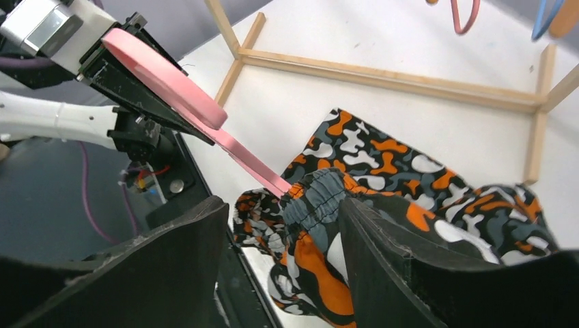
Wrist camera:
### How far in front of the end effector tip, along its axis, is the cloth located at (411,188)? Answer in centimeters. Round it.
20 cm

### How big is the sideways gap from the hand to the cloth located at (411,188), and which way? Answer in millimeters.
Right: 209 mm

